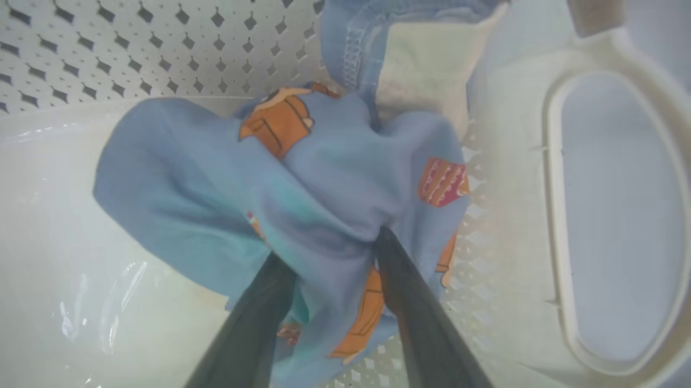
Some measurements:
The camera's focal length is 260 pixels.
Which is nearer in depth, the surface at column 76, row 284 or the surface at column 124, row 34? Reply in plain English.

The surface at column 124, row 34 is nearer.

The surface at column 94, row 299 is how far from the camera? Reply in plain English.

17 centimetres or so.

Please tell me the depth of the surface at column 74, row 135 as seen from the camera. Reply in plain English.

It's 14 centimetres away.

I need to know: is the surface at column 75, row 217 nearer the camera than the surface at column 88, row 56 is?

no

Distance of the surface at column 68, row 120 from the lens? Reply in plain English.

13 centimetres or so.

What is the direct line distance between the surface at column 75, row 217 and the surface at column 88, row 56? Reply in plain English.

Just about 11 centimetres.

